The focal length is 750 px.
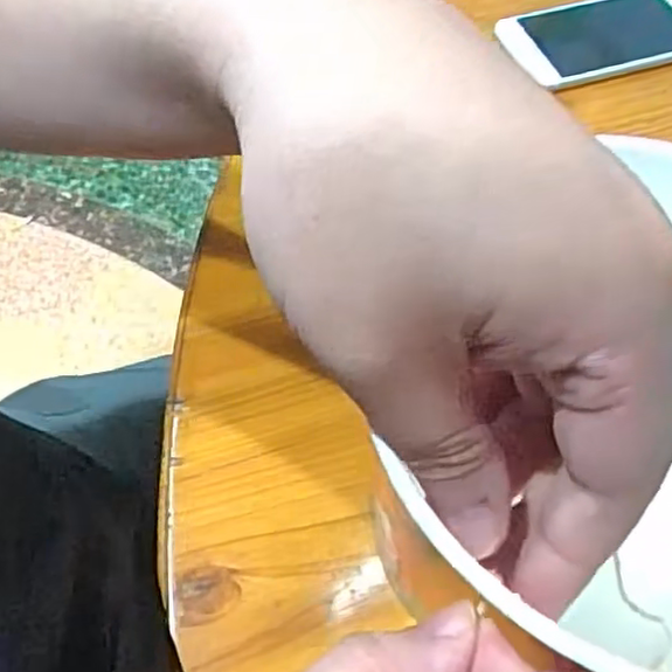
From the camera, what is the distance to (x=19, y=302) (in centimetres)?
123.3

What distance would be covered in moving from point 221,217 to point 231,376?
0.096m

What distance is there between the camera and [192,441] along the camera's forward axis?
0.325 meters

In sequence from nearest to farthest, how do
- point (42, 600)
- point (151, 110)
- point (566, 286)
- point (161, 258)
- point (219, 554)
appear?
point (566, 286) → point (151, 110) → point (42, 600) → point (219, 554) → point (161, 258)

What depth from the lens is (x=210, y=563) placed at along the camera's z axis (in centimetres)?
30.2

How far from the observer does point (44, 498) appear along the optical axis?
0.862 ft

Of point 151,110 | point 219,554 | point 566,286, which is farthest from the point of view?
point 219,554

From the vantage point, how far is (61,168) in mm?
1380

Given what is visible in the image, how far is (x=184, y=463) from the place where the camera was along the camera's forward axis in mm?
320

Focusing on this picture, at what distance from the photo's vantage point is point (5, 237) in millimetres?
1303

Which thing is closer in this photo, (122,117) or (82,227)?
(122,117)

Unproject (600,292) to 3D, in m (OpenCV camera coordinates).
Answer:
(0.048, -0.008, 0.140)

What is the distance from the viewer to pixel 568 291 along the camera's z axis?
0.461 ft

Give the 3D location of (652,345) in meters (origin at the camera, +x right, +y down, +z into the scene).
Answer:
(0.059, 0.002, 0.145)

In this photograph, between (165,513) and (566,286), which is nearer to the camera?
(566,286)

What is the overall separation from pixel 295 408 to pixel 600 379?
20.4 cm

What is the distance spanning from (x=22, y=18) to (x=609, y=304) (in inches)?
7.20

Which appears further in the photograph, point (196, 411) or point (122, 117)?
point (196, 411)

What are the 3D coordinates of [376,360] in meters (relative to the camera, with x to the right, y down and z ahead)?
(0.008, 0.005, 0.155)

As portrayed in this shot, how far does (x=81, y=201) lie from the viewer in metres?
1.351

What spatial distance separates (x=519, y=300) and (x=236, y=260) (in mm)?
252

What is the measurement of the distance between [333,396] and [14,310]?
1.035m

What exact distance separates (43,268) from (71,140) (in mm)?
1112
